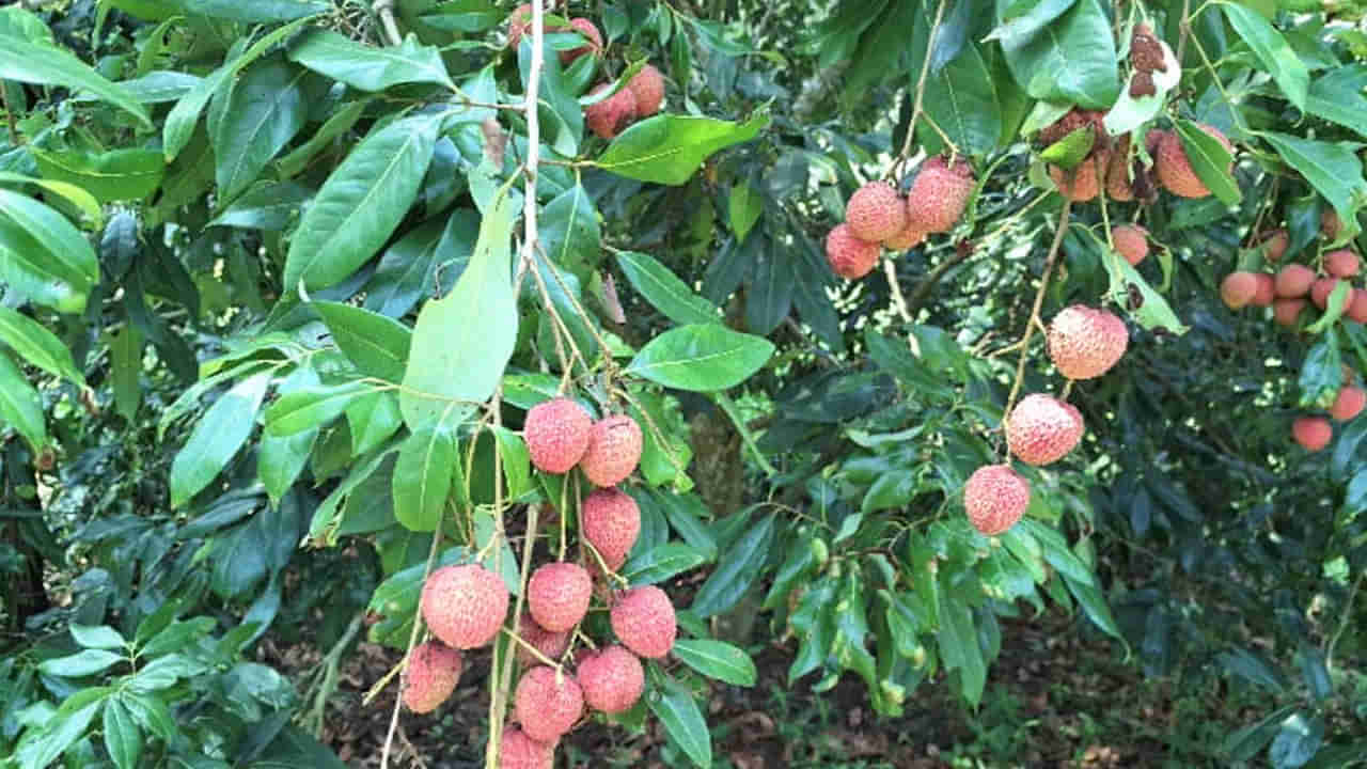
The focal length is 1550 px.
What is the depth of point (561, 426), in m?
0.611
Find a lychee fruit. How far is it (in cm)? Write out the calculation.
Position in the image: (465, 605)
Edge pixels: (423, 594), (506, 614)
Span in pixels = √((506 − 423)² + (614 − 594)²) = 85 px
Actual span ≈ 3.4 cm
Depth = focal length × actual span ÷ span in pixels = 1550 × 3.4 ÷ 85 = 62.0 cm
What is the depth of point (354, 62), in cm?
76.2
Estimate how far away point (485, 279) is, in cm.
57.3
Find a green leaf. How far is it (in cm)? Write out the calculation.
Position in the image: (465, 331)
Edge pixels: (419, 427), (514, 200)
Span in pixels = √((514 − 419)² + (427 − 200)²) = 246 px
Actual span ≈ 9.0 cm
Depth = focal length × actual span ÷ span in pixels = 1550 × 9.0 ÷ 246 = 56.7 cm
